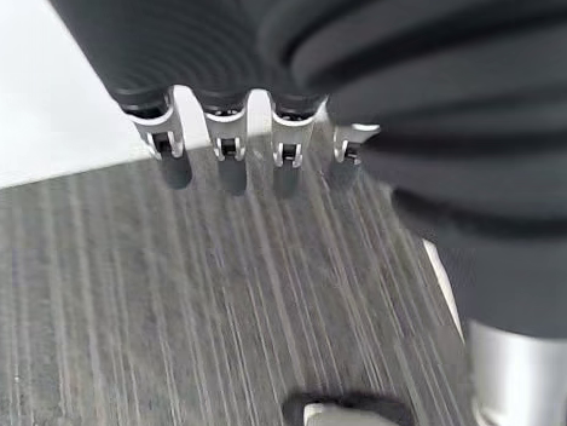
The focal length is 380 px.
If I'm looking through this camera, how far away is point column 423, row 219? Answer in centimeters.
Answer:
6.3
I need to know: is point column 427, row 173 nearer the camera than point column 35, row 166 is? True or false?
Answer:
true
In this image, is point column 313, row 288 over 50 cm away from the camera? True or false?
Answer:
true
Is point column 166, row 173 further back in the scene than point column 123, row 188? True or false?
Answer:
false
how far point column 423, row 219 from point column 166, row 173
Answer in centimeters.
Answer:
13.5
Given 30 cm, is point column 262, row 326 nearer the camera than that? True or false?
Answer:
false
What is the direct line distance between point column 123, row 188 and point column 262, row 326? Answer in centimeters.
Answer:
36.6
